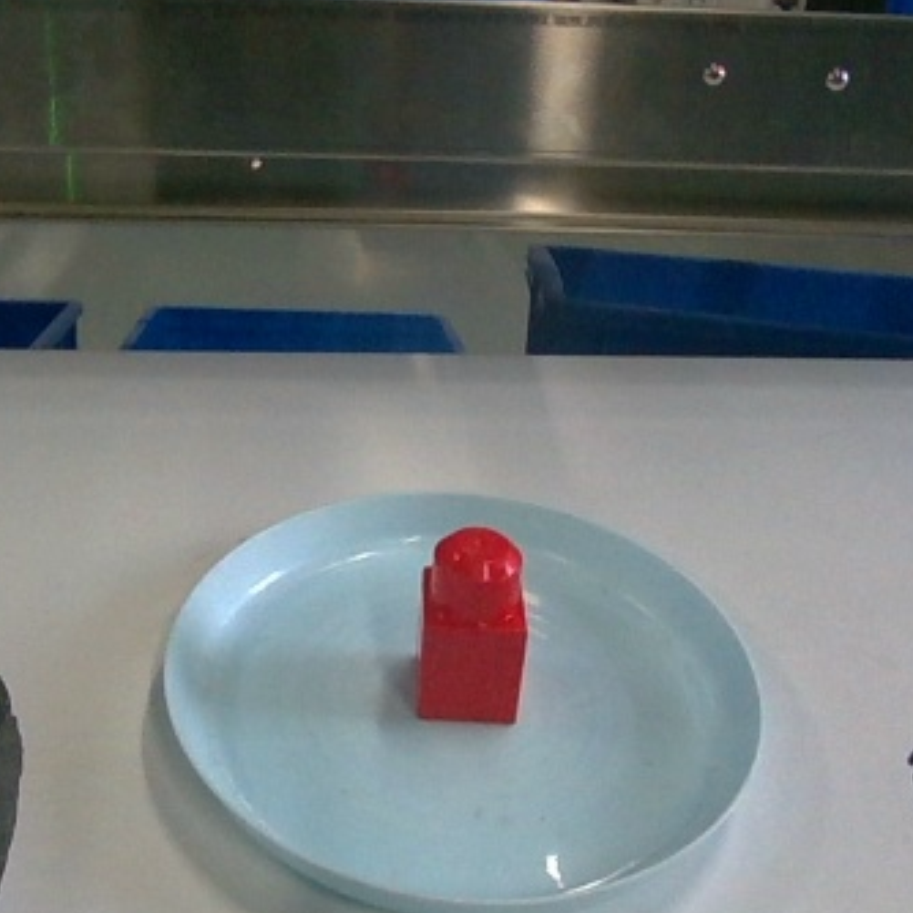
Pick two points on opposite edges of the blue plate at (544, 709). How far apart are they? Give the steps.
Real size ≈ 17.8 cm
Edges: (165, 709), (761, 709)
Apparent size = 761 - 165 = 596 px
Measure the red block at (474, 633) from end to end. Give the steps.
Real size ≈ 6.0 cm
Edges: (470, 719), (479, 528)
Apparent size = √((479 - 470)² + (719 - 528)²) = 191 px
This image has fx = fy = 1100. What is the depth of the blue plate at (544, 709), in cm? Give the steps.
Depth = focal length × real size / apparent size = 1100 × 17.8 / 596 = 32.9 cm
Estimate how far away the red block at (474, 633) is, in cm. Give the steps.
Depth = focal length × real size / apparent size = 1100 × 6.0 / 191 = 34.6 cm
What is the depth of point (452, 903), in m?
0.267
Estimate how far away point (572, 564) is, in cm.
40.4
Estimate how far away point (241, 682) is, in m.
0.353
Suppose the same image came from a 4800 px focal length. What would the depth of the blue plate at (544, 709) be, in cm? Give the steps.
Depth = focal length × real size / apparent size = 4800 × 17.8 / 596 = 143.4 cm
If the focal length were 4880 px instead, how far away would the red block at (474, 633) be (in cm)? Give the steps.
Depth = focal length × real size / apparent size = 4880 × 6.0 / 191 = 153.3 cm
